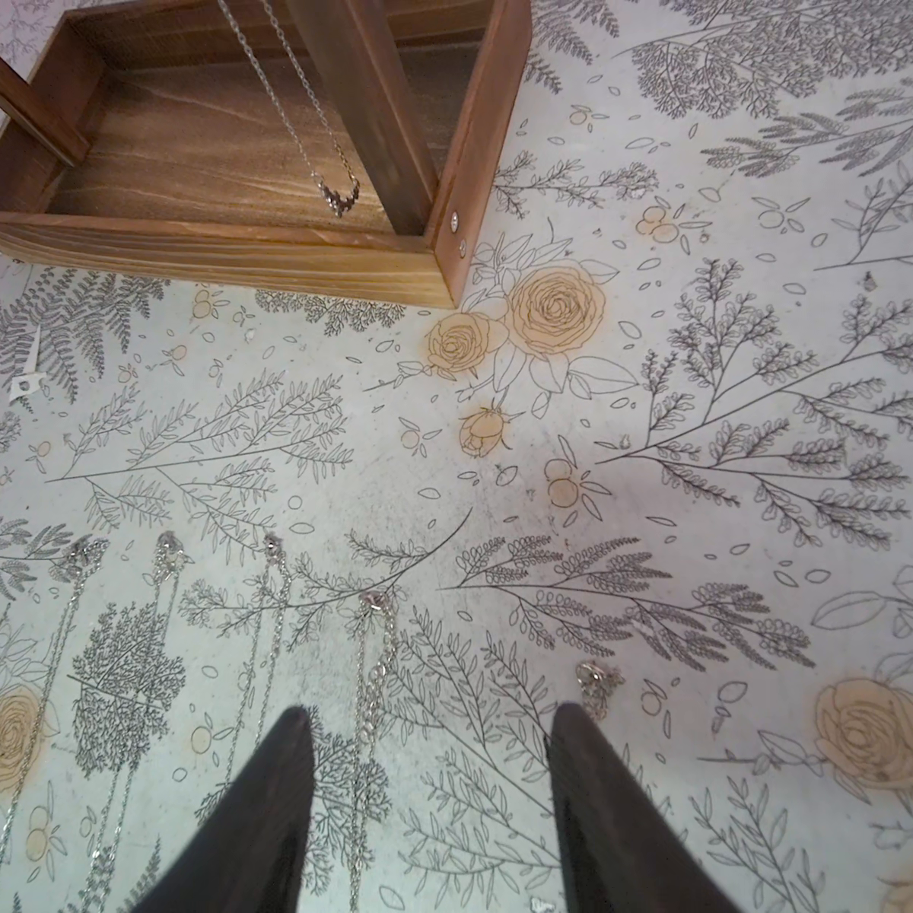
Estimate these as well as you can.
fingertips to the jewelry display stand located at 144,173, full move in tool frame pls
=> Left 167 mm; up 91 mm; forward 267 mm.
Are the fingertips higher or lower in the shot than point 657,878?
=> Higher.
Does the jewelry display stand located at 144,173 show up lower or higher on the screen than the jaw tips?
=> Higher.
